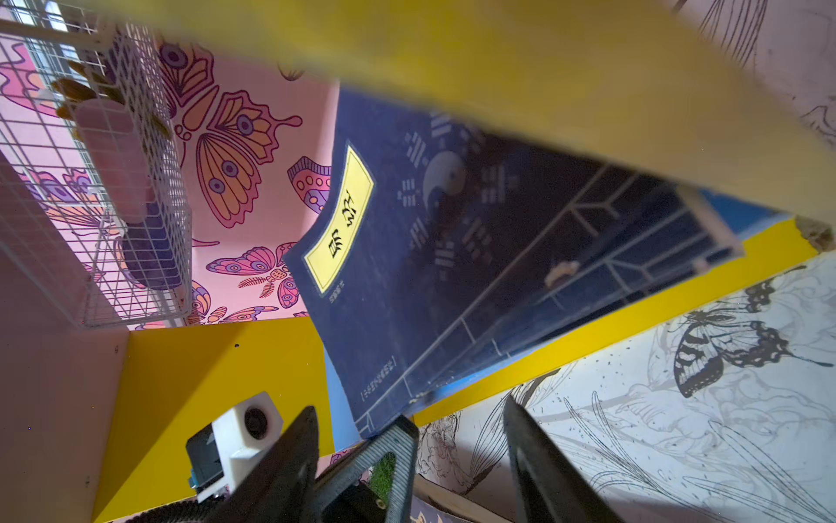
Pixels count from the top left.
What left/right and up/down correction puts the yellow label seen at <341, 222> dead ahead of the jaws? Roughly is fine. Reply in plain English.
Along its own axes, the gripper should go toward the yellow label seen at <341, 222> by 4 centimetres left and 3 centimetres up.
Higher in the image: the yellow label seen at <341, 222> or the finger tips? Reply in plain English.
The yellow label seen at <341, 222> is higher in the image.
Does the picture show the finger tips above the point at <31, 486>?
Yes.
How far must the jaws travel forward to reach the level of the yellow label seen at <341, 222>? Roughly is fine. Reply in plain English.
For the fingertips to be even with the yellow label seen at <341, 222>, the arm must advance 10 centimetres.
